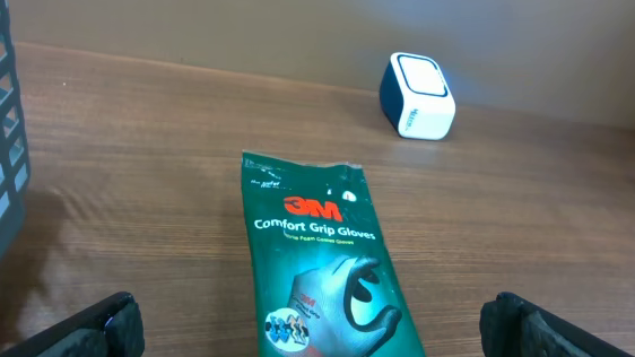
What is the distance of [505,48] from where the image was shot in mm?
662

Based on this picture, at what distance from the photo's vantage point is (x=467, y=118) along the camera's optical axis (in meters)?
0.669

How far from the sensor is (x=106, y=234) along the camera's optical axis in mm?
297

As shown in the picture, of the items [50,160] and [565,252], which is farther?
[565,252]

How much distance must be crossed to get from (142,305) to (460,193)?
1.239ft

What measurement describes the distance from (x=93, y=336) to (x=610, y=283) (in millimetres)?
497

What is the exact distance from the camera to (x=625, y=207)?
1.792 feet

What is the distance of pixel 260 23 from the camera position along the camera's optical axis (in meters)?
0.560

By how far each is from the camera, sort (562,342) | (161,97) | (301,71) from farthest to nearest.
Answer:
(301,71)
(161,97)
(562,342)

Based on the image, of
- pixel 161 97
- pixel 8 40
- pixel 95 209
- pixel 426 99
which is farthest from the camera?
pixel 426 99

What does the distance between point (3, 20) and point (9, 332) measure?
0.189 m

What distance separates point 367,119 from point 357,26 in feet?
0.507

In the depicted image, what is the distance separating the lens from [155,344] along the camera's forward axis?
0.239 metres

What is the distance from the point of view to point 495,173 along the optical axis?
53.2 cm

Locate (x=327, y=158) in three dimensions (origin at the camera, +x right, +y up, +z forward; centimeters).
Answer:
(1.2, 2.5, 45.9)

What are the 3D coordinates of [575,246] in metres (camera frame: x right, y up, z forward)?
(0.310, -0.082, 0.435)

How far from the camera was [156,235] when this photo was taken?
30.7 centimetres

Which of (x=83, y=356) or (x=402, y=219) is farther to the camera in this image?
(x=402, y=219)

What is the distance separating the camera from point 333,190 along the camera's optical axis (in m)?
0.367

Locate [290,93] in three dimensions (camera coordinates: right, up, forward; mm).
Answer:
(-42, 135, 580)

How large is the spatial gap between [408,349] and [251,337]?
0.364ft

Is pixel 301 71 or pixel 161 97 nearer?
pixel 161 97

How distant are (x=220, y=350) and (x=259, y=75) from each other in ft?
1.512
